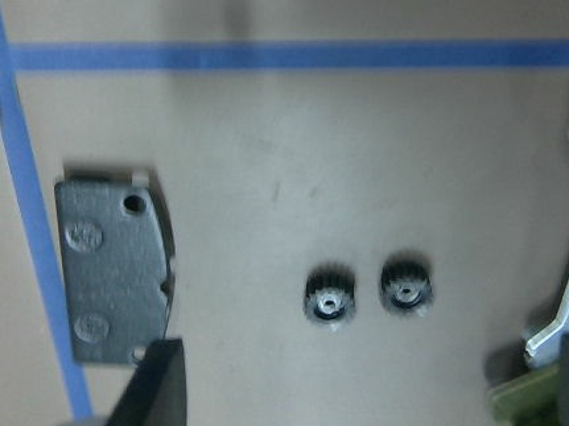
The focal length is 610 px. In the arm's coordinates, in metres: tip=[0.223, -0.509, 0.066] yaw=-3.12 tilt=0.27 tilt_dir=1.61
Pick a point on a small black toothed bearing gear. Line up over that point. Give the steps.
Small black toothed bearing gear: pixel (405, 284)
Spot straight below the gripper: (352, 199)
Error right in the image ≈ 0.021 m
Error up in the image ≈ -0.033 m
Image right, in the arm's axes = (cos(yaw), sin(yaw)) = (cos(-3.12), sin(-3.12)) = (-1.000, -0.022)
Image up, in the arm's axes = (-sin(yaw), cos(yaw)) = (0.022, -1.000)
Move = error right × image right + error up × image up = 0.021 × (-1.000, -0.022) + (-0.033) × (0.022, -1.000) = (-0.022, 0.033) m
Target = tip + move = (0.223, -0.509) + (-0.022, 0.033) = (0.201, -0.476) m
Distance to move = √((-0.022)² + 0.033²) = 0.040 m
Already lined up (within 0.02 m)? 0.040 ≥ 0.02, so no
